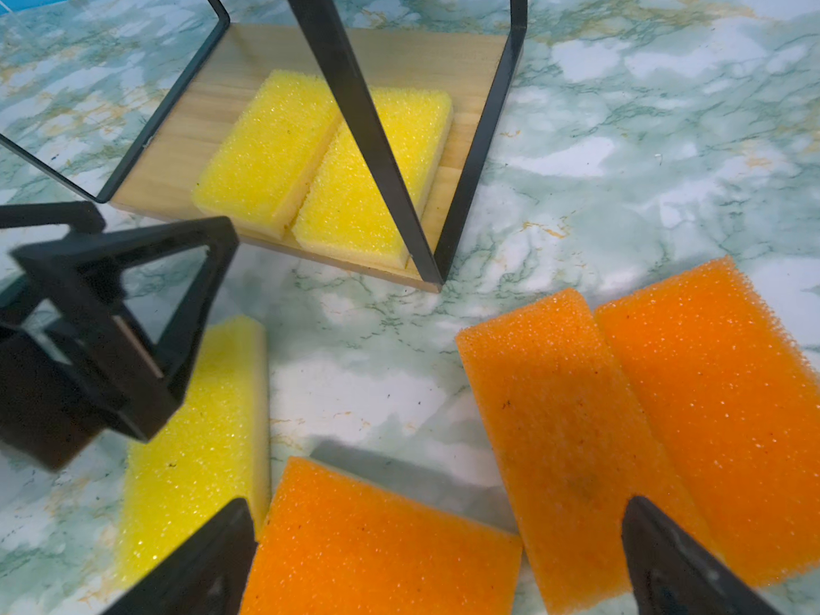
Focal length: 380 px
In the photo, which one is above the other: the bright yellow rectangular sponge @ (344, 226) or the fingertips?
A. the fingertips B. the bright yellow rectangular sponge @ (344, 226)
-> B.
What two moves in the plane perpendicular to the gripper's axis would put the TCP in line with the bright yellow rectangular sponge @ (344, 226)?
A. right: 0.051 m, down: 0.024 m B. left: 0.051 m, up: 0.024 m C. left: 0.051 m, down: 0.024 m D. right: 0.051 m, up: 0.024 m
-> B.
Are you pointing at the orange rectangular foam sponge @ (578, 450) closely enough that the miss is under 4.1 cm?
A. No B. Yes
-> A.
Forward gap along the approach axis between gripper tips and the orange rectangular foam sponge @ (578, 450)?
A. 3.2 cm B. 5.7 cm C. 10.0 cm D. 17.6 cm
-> B.
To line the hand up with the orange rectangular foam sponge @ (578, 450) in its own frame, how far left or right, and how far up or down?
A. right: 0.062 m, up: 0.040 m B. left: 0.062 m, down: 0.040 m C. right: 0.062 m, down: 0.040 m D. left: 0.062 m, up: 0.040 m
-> C.
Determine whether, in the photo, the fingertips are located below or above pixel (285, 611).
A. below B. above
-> B.
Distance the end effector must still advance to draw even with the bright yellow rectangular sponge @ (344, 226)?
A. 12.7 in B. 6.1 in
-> B.
